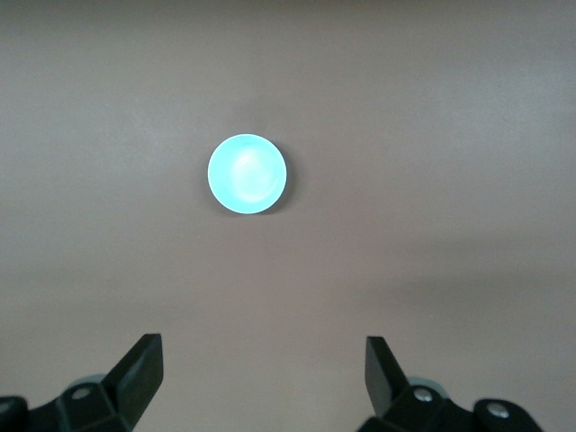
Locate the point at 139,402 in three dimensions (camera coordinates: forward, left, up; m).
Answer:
(0.127, 0.055, -0.068)

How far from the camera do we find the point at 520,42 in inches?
20.76

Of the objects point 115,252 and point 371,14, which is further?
point 115,252

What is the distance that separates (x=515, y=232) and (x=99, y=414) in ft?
2.058

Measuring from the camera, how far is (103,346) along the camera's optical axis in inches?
24.38

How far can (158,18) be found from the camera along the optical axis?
1.789 ft

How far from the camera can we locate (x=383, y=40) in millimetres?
536

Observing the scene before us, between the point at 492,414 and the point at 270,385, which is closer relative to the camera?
the point at 492,414

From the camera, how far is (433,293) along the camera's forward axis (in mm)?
581

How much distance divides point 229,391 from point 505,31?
74.3cm

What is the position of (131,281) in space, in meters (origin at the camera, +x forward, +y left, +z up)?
(0.602, 0.275, -0.111)

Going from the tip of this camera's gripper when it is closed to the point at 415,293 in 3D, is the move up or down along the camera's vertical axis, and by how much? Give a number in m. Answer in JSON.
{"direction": "down", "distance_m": 0.068}

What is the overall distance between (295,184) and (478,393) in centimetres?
48.0

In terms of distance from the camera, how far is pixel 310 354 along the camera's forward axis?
1.981ft

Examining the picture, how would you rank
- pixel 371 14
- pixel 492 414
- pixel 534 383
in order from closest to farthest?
1. pixel 492 414
2. pixel 371 14
3. pixel 534 383

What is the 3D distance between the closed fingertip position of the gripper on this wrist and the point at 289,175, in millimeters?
424

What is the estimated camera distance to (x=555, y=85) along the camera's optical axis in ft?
1.747

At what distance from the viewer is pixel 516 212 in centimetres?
55.8

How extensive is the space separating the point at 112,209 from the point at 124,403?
1.760ft

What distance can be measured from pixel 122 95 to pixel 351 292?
1.633 ft

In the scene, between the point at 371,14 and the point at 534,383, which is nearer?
the point at 371,14

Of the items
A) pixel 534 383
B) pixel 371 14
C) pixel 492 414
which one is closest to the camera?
pixel 492 414

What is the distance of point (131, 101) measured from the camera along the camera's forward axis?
0.564 meters

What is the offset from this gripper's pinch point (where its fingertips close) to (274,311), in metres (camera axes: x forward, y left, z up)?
(0.433, 0.016, -0.102)

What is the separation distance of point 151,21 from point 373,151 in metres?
0.409

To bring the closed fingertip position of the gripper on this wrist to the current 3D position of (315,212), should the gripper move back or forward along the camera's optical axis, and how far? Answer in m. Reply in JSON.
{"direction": "forward", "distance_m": 0.410}

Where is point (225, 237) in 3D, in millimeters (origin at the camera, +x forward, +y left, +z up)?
(585, 109, -33)
